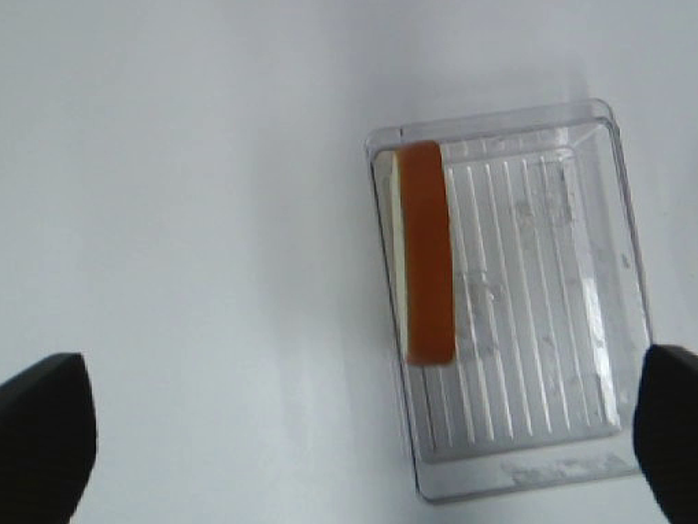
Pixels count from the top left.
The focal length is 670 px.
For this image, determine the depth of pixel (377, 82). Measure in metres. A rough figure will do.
0.41 m.
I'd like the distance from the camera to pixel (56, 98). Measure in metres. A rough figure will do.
0.40 m.
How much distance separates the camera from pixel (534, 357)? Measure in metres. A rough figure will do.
0.40 m.
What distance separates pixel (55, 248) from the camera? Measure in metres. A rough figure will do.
0.40 m.
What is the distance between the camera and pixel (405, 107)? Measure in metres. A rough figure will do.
0.41 m.
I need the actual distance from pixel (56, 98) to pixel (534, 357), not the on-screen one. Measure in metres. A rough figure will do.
0.32 m.
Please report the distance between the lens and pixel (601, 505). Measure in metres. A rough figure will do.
0.40 m.
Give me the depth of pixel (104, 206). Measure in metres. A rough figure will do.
0.40 m.
